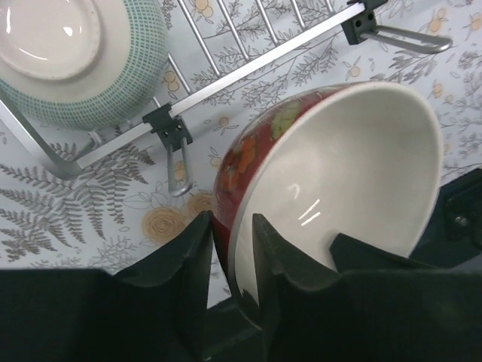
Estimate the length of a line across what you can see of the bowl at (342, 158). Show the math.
Real span ≈ 10.8 cm
Edge pixels: (215, 238), (440, 135)
Apparent span = √((440 - 215)² + (238 - 135)²) = 247 px
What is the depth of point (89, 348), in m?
0.03
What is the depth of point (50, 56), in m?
0.13
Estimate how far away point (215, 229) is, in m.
0.12
